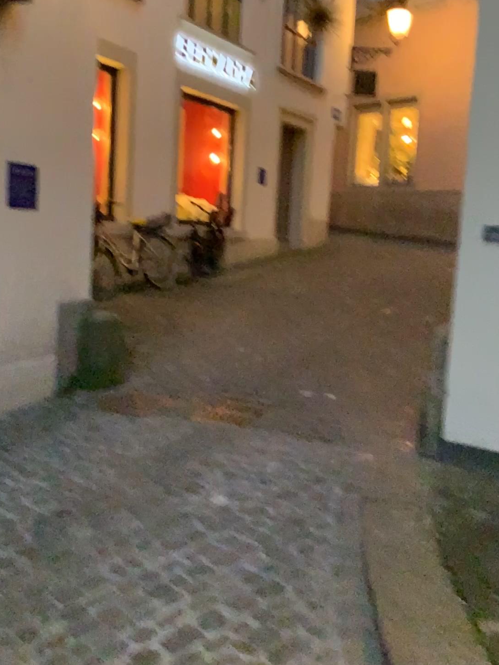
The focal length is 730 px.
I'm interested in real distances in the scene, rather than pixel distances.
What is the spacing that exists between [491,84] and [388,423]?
2.22 metres

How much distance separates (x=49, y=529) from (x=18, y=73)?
2.85 meters

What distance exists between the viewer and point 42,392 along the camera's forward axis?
4788 mm

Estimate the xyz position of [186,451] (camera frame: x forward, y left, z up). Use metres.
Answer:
(3.85, 0.33, -0.62)

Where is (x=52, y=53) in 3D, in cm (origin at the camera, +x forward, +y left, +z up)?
(457, 127, 181)

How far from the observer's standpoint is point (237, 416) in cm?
491

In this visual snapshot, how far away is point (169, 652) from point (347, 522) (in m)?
1.10

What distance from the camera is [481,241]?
11.6 feet

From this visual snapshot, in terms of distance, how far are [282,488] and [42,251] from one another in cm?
235

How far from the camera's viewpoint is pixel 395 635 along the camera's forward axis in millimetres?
2282

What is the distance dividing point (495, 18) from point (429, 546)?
7.84 feet

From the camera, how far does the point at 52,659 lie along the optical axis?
2.16m

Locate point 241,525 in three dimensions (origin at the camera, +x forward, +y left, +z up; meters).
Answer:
(3.05, 0.04, -0.80)

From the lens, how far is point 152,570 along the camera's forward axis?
8.74 ft

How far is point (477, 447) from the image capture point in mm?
3645

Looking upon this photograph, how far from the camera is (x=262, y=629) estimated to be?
2354mm

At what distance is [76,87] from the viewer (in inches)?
186

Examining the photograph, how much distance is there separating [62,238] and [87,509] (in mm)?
2305
